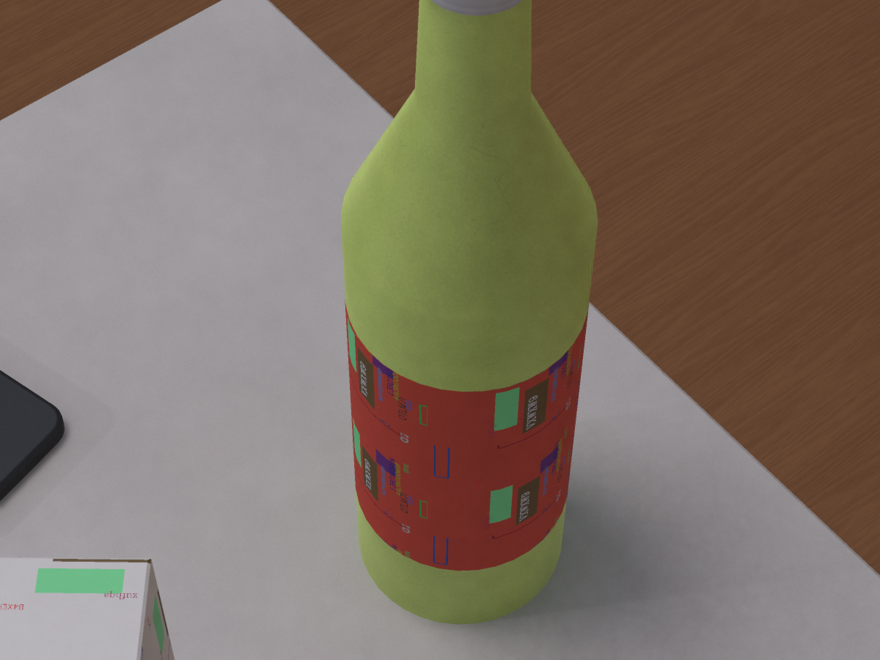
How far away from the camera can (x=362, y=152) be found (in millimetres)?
837

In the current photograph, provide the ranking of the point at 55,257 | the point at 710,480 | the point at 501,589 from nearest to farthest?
1. the point at 501,589
2. the point at 710,480
3. the point at 55,257

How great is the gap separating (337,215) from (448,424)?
235mm

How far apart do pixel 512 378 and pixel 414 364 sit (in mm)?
30

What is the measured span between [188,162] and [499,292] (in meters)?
0.314

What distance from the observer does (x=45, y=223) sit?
0.813 m

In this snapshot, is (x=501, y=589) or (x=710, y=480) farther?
(x=710, y=480)

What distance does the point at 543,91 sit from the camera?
1942 mm

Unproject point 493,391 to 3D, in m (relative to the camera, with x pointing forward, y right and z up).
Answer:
(0.585, 0.016, -0.018)

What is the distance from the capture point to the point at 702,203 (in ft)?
6.099

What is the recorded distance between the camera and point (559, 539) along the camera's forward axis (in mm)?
703

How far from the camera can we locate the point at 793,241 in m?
1.832

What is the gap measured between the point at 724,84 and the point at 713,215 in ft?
0.558

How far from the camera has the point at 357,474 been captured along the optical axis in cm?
67.2

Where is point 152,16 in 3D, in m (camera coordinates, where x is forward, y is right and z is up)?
(2.000, -0.295, 0.321)

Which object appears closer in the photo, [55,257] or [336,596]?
[336,596]

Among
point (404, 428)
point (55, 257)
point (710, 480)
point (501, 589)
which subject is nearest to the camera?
point (404, 428)

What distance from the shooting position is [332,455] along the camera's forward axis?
2.450 ft

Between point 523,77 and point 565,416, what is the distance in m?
0.145

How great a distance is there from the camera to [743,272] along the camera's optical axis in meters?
1.811

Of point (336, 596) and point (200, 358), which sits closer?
point (336, 596)

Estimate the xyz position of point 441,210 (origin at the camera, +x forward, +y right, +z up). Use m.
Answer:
(0.538, 0.000, 0.033)

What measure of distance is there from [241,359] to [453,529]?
0.518ft
